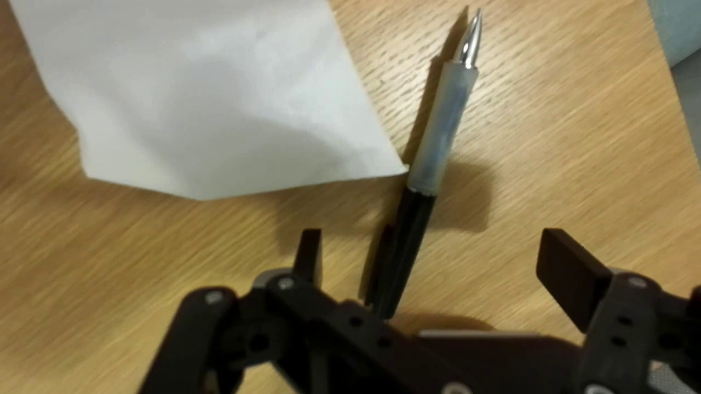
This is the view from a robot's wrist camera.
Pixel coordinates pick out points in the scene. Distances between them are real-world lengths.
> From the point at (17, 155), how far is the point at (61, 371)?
Straight line: 10.1 centimeters.
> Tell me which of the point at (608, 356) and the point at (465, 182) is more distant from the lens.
The point at (465, 182) lies farther out.
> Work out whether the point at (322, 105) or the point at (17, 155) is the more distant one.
The farther one is the point at (17, 155).
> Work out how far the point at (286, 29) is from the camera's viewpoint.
The depth is 11.1 centimeters.
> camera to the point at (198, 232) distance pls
That's 16.4 centimeters.
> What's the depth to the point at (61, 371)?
17.9 centimeters or so.
